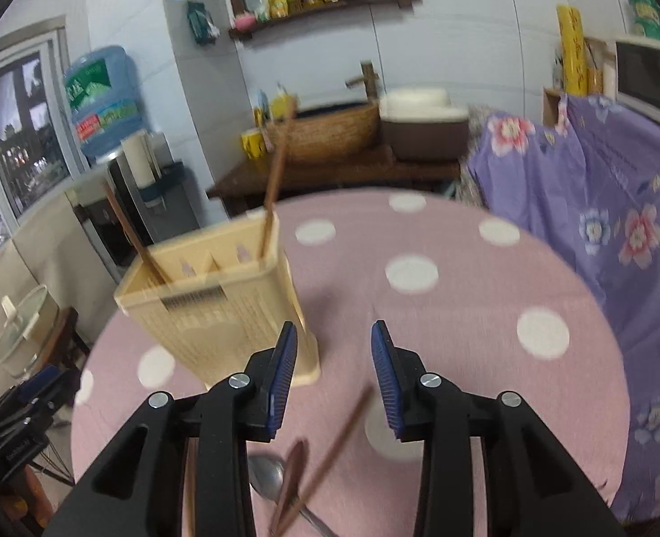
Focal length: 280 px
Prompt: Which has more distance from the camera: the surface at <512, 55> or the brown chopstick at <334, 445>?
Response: surface at <512, 55>

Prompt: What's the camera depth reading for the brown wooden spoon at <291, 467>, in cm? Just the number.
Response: 18.5

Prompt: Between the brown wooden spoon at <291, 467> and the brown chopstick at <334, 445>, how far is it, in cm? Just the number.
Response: 4.4

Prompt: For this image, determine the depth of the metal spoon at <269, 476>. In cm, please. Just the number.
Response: 18.2

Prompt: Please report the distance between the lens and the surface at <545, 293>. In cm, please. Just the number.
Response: 27.1

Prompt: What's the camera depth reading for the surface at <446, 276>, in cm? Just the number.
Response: 33.8

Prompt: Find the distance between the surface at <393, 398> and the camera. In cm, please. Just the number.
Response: 7.8

